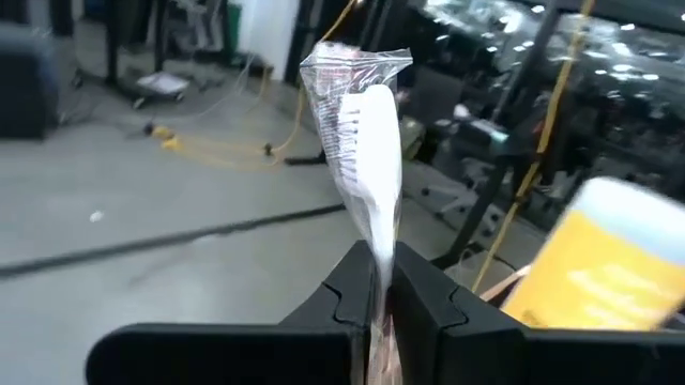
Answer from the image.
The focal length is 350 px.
> distance camera the point at <645, 19>
[m] Digits only.
2.4
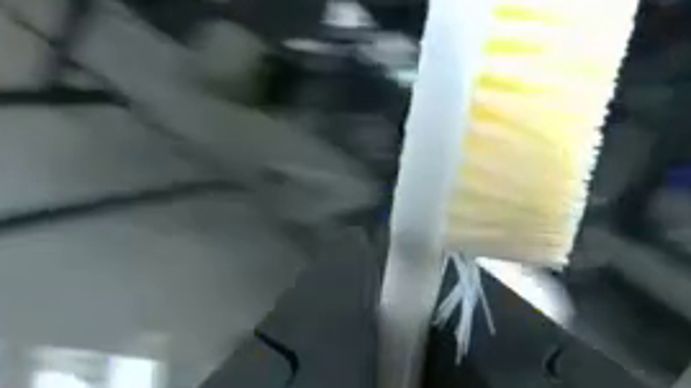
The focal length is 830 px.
> distance camera the point at <440, 281>
[m] Digits only.
0.1
